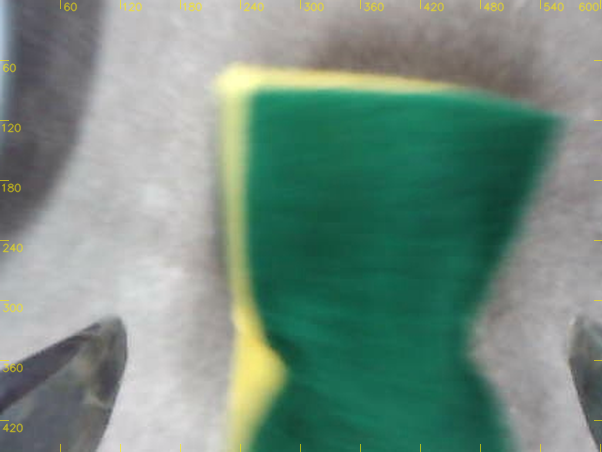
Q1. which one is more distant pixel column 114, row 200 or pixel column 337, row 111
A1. pixel column 114, row 200

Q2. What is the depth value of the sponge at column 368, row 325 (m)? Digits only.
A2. 0.132

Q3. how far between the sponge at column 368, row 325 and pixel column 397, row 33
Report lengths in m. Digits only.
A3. 0.071

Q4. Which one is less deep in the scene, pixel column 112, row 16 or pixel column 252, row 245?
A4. pixel column 252, row 245

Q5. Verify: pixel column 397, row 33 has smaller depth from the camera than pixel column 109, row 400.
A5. nope

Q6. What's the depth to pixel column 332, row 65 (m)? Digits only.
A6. 0.155

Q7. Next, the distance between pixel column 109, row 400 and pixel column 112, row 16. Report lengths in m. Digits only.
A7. 0.094

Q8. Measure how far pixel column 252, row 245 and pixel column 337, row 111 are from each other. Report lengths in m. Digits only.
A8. 0.033

